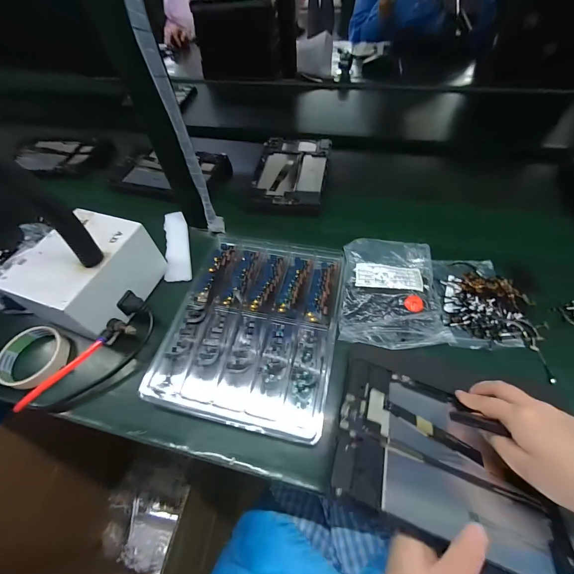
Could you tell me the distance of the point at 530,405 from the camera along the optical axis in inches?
9.95

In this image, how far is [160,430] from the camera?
0.348 meters

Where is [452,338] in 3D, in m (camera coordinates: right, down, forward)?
(0.211, 0.066, 0.367)

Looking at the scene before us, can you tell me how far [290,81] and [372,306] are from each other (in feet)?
2.797

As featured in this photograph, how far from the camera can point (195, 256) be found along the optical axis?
49.6 cm

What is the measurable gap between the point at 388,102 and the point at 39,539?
6.097 feet

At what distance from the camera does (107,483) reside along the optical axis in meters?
0.723

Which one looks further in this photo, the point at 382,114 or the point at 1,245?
the point at 382,114

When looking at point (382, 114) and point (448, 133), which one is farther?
point (382, 114)

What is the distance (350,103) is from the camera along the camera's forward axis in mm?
1383

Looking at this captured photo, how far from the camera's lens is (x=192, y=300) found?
1.372 feet

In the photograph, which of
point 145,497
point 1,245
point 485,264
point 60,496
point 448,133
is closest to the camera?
point 485,264

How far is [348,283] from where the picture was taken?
431mm

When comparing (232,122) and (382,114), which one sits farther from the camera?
(382,114)

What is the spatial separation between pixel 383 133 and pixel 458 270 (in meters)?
1.272

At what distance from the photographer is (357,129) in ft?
4.802

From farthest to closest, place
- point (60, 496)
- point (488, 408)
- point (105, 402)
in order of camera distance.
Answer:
point (60, 496) → point (105, 402) → point (488, 408)

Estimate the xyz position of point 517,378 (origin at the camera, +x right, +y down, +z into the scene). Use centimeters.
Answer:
(30.6, 12.2, 38.2)

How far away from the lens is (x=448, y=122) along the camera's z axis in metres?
1.199

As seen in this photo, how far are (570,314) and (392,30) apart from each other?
126.4cm

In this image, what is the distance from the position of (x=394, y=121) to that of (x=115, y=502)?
1840 mm

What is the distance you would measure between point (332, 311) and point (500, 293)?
0.254 meters

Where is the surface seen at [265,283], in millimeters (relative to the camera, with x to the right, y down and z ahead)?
(-33, -5, 440)
